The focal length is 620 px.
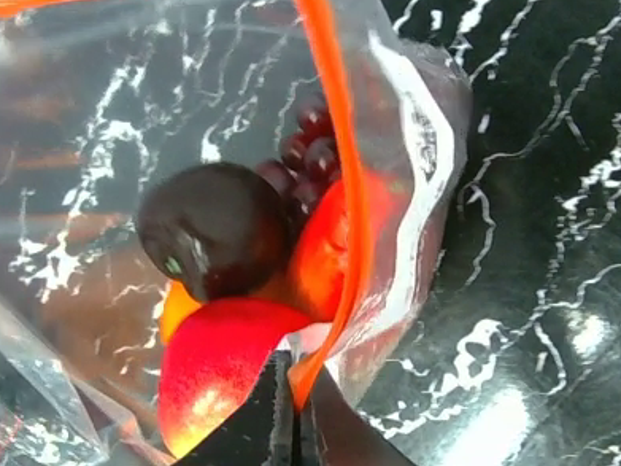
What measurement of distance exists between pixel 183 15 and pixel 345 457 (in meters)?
0.408

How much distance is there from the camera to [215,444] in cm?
8.8

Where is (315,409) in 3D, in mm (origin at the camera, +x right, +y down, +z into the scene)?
(1, 30, 103)

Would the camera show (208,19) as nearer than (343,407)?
No

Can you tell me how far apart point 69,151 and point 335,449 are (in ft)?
1.386

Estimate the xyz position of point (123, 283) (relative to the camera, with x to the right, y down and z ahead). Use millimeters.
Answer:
(-135, 37, 444)

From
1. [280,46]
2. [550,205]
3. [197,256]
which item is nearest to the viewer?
[197,256]

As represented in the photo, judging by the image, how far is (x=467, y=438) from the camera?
366 mm

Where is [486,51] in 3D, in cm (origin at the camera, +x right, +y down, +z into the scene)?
(10.2, -10.4, 36.9)

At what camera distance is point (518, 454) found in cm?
35.5

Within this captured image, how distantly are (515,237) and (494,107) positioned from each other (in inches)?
3.00

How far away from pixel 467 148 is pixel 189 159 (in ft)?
0.619

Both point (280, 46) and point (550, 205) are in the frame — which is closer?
point (550, 205)

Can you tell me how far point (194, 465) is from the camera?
80 mm

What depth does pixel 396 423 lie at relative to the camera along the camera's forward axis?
0.381 m

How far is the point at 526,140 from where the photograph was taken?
0.359 metres

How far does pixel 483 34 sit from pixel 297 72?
116 millimetres

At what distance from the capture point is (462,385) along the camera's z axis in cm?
36.8

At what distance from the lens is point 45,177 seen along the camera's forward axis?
0.456 m

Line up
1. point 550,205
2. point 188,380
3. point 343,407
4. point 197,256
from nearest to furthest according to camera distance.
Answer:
point 343,407, point 188,380, point 197,256, point 550,205

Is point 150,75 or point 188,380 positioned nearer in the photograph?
point 188,380

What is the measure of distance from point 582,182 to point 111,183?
0.313 meters

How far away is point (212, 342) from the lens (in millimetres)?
233
